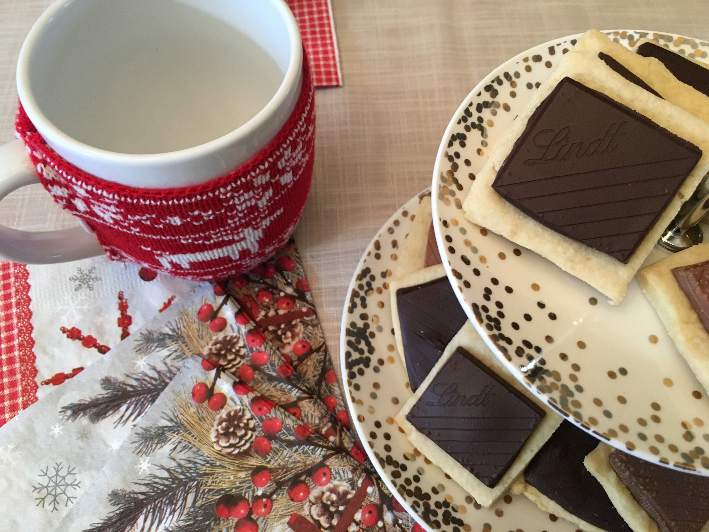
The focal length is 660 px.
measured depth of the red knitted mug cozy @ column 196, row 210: 8 in
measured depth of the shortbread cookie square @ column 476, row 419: 9 in
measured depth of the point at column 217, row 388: 10 in
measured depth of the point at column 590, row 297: 7 in
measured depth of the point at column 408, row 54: 13 in
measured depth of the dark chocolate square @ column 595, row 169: 7 in
